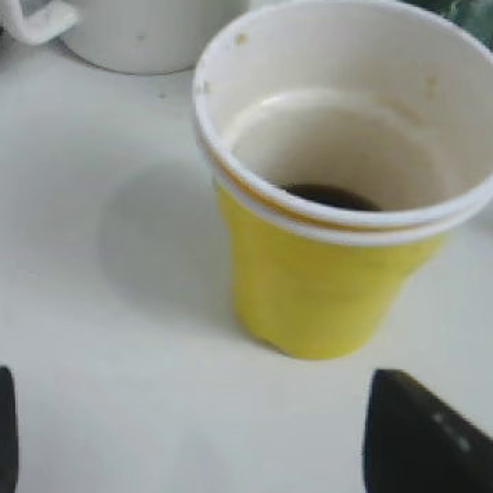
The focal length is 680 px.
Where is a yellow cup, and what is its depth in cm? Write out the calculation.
Pixel: (320, 272)
Edge pixels: (232, 255), (441, 19)
Span in pixels = √((441 − 232)² + (255 − 19)²) = 315 px
Actual span ≈ 7.7 cm
Depth = focal length × actual span / span in pixels = 680 × 7.7 / 315 = 16.6 cm
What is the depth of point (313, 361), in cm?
20.5
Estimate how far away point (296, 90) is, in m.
0.189
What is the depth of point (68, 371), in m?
0.204
